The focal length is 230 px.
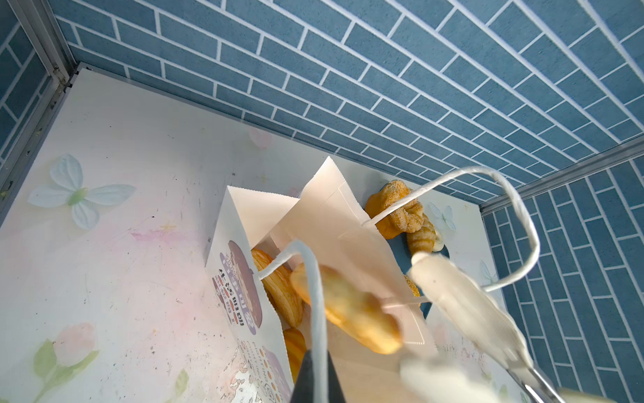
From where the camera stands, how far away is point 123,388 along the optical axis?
11.15 inches

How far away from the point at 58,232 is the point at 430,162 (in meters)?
0.807

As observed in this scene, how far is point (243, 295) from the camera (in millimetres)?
186

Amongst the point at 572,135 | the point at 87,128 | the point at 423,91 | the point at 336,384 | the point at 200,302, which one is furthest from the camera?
the point at 572,135

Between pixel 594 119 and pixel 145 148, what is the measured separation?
95.5 cm

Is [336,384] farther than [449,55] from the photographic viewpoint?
No

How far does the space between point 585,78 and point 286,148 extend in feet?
1.991

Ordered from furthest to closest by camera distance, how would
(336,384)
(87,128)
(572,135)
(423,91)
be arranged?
(572,135)
(423,91)
(87,128)
(336,384)

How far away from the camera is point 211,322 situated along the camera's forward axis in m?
0.359

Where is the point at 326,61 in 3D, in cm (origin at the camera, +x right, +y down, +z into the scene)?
(0.8, -24.2, 46.4)

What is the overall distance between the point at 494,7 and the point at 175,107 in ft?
1.899

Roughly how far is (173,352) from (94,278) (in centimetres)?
14.7

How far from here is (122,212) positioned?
1.198 feet

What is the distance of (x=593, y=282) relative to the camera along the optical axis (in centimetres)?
64.2

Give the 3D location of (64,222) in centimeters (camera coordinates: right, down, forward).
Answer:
(-37.1, 2.8, 32.7)

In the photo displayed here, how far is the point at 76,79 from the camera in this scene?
42.4 centimetres

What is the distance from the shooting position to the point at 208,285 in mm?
376

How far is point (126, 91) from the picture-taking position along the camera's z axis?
0.454m

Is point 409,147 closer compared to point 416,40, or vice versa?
point 416,40

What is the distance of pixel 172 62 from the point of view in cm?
46.4

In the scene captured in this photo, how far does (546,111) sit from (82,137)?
35.92 inches

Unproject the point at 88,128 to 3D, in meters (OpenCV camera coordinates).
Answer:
(-0.394, -0.115, 0.399)
